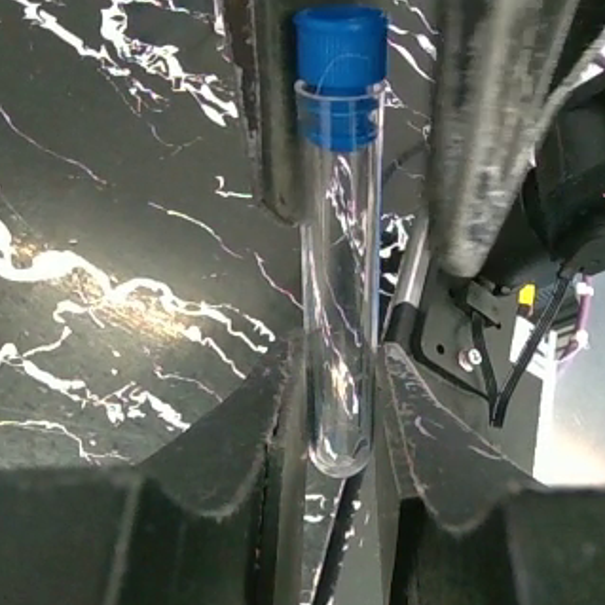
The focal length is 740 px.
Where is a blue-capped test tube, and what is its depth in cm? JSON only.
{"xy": [342, 38], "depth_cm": 9.8}
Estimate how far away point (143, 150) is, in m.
0.370
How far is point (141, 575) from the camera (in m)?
0.042
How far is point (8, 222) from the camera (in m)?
0.317
